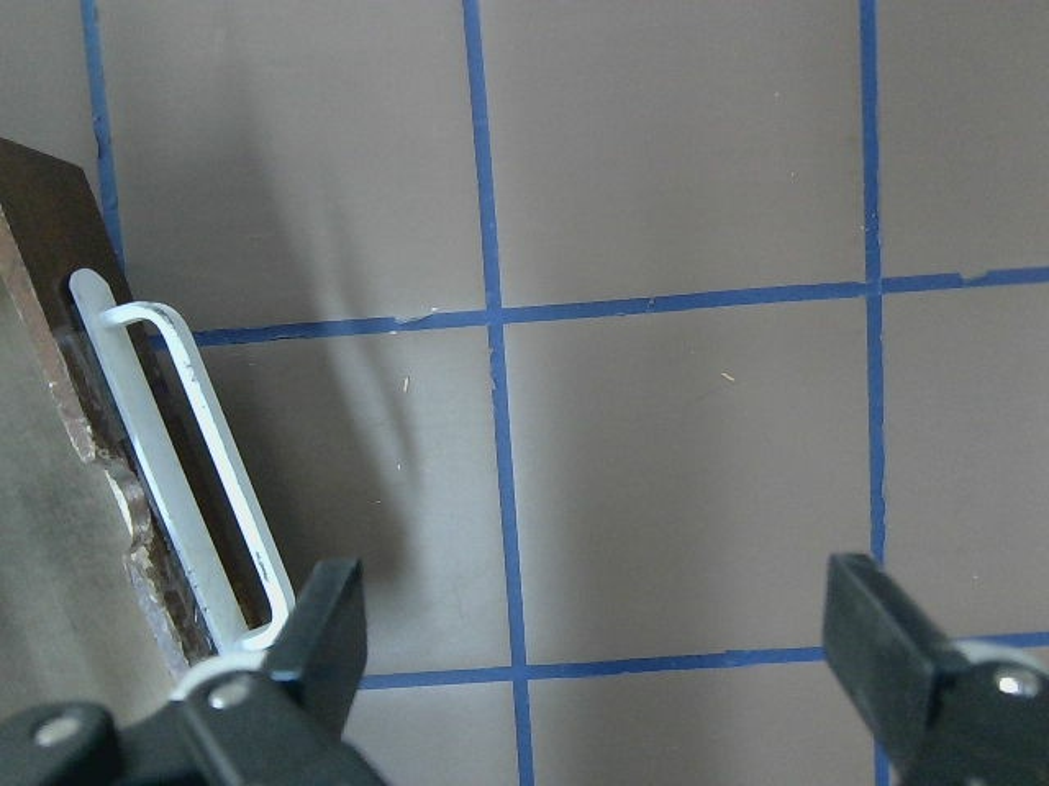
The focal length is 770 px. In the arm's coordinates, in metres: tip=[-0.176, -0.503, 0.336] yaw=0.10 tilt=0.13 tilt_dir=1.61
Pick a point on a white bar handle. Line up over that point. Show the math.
White bar handle: at (107, 320)
Spot straight below the gripper: (564, 412)
Gap right in the image ≈ -0.199 m
Gap up in the image ≈ 0.059 m
Image right, in the arm's axes = (cos(yaw), sin(yaw)) = (cos(0.10), sin(0.10)) = (0.995, 0.100)
Image up, in the arm's axes = (-sin(yaw), cos(yaw)) = (-0.100, 0.995)
Move = gap right · image right + gap up · image up = -0.199 · (0.995, 0.100) + 0.059 · (-0.100, 0.995) = (-0.204, 0.039) m
Target = tip + move = (-0.176, -0.503) + (-0.204, 0.039) = (-0.380, -0.464) m
Length of the move = √((-0.204)² + 0.039²) = 0.208 m
Lined up before moving (within 0.02 m)? 0.208 ≥ 0.02, so no
